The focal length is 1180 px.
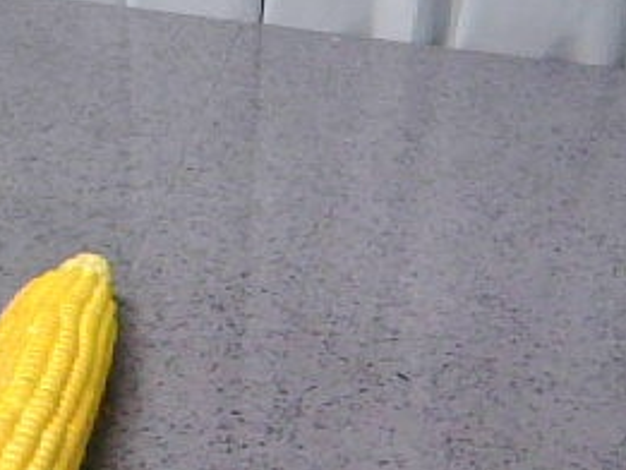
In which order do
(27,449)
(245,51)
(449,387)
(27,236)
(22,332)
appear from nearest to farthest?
1. (27,449)
2. (22,332)
3. (449,387)
4. (27,236)
5. (245,51)

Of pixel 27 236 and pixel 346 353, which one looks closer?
pixel 346 353

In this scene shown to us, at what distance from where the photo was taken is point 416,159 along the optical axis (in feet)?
2.115

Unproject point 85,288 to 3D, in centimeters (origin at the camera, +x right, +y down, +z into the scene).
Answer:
(-8.6, 2.0, 44.6)

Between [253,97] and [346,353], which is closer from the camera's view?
[346,353]

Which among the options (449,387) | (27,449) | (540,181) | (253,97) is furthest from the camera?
(253,97)

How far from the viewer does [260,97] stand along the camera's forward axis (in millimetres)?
695

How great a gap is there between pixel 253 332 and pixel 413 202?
143 mm

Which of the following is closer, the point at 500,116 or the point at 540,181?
the point at 540,181

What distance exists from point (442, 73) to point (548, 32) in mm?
86

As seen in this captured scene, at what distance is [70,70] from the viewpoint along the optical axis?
699mm

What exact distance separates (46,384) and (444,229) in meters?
0.253

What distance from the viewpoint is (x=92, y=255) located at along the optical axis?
48.6 centimetres

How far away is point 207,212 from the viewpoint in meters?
0.577

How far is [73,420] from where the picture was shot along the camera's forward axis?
38.8 cm

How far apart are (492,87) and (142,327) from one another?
33.3cm

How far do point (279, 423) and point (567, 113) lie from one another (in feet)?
1.129

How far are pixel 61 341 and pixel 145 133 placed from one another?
25.1cm

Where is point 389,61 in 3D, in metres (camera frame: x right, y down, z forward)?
(0.049, -0.112, 0.759)

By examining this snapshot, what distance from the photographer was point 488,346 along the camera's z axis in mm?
501

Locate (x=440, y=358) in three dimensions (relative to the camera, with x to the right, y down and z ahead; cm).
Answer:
(5.3, 5.1, 49.2)

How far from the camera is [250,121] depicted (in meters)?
0.666

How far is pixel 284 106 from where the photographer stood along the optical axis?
685 millimetres
